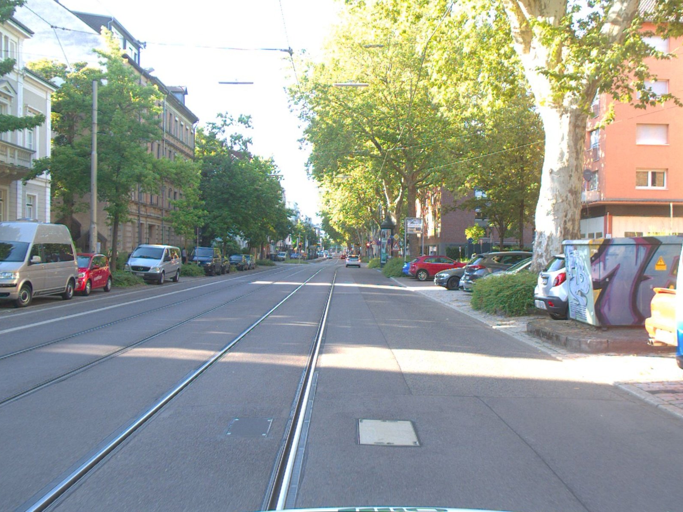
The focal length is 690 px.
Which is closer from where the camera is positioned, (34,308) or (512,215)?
(34,308)

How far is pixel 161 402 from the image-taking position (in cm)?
710

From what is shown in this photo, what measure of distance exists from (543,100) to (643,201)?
1164 inches

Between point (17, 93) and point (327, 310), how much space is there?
2257 cm

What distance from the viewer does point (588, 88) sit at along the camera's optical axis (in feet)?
59.7

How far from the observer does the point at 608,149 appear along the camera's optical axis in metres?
45.0

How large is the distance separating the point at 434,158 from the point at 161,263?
65.6ft

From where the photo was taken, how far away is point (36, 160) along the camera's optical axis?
1217 inches

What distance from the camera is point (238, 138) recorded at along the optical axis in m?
63.9

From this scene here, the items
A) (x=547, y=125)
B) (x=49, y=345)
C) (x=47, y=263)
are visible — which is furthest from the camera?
(x=47, y=263)

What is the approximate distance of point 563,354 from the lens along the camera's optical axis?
36.8 ft

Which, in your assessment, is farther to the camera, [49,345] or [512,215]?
[512,215]

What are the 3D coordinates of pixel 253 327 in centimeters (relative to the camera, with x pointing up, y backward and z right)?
(-142, -1439, -183)

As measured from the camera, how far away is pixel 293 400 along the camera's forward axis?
7.25m

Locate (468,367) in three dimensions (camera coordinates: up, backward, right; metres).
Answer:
(-1.49, -9.63, 1.78)

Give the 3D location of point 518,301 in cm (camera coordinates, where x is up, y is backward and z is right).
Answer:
(-110, -1734, 449)

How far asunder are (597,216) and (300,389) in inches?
1680

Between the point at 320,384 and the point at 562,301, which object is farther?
the point at 562,301

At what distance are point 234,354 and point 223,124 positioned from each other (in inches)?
2163

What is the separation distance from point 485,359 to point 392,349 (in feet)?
4.99

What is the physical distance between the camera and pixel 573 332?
1221 cm

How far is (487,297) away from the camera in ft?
61.7

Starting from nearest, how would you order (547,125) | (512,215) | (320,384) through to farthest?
(320,384)
(547,125)
(512,215)
